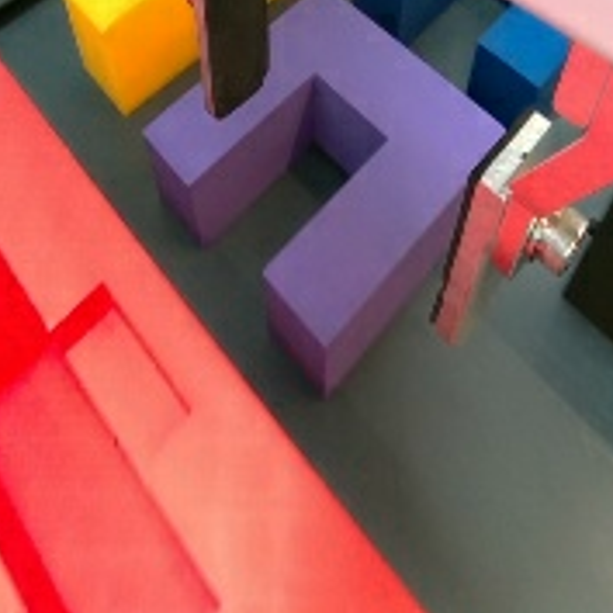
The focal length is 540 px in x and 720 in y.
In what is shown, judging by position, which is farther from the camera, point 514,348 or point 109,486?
point 514,348

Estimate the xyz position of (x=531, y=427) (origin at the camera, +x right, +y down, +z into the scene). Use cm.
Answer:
(7.9, 3.2, 19.0)

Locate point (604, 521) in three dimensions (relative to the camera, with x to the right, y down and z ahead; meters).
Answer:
(0.097, 0.053, 0.177)

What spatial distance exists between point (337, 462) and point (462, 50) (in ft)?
0.566

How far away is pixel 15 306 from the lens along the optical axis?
17.3cm

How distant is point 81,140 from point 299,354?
0.442 feet

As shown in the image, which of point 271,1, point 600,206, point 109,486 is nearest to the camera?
point 109,486

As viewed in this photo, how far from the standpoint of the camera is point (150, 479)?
5.07 inches

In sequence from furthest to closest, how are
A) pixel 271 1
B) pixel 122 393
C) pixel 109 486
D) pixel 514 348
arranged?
pixel 271 1, pixel 514 348, pixel 109 486, pixel 122 393

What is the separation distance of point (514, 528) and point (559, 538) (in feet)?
0.047

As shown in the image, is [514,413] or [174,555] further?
[514,413]

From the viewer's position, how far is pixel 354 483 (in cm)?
18.3

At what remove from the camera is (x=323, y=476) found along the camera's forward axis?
0.603ft

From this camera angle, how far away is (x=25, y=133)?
0.569ft

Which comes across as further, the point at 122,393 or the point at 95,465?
the point at 95,465

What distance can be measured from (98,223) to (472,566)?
0.140 m

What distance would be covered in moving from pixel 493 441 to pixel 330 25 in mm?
143

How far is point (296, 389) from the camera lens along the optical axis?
19.6cm

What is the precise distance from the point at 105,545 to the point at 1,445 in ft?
0.155

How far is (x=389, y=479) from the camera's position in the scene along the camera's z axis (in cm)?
18.3

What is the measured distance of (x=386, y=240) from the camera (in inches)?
7.30

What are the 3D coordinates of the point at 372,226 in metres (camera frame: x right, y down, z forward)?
(0.023, -0.021, 0.188)

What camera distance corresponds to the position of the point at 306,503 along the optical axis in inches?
4.97
